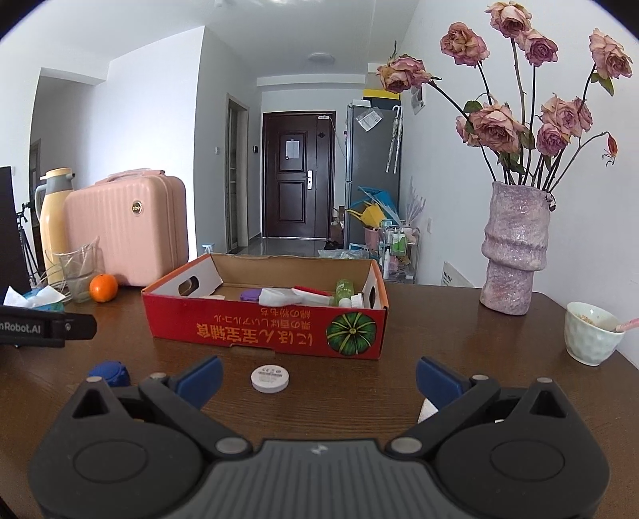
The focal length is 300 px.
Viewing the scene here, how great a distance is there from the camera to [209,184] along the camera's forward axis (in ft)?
9.581

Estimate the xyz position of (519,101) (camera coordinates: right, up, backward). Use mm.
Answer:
(626, 590, -638)

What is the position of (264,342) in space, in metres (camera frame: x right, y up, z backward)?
(-0.069, -0.068, -0.362)

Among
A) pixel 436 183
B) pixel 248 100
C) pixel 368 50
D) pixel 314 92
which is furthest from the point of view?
pixel 314 92

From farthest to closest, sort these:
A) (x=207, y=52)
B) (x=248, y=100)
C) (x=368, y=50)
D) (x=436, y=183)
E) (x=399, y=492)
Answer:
(x=248, y=100) > (x=368, y=50) > (x=207, y=52) > (x=436, y=183) > (x=399, y=492)

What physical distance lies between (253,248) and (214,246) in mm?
1019

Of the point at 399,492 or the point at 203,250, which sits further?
the point at 203,250

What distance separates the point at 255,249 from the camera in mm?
4157

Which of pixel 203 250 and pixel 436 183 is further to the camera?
pixel 203 250

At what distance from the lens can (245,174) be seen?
12.732 feet

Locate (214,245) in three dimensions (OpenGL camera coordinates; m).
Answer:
(-1.213, 0.493, -3.235)

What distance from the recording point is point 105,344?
0.351m

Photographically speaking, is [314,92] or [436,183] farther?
[314,92]

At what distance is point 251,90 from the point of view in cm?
364.2

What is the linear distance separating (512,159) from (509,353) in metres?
0.314

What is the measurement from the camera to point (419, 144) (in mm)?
2000

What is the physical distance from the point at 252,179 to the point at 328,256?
2170mm

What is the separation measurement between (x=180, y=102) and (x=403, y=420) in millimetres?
3132

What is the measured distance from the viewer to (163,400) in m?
0.070

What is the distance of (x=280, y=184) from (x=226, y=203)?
1408mm

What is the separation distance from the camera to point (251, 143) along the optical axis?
3933 mm

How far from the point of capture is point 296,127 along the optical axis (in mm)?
4248

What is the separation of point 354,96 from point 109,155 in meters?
3.573
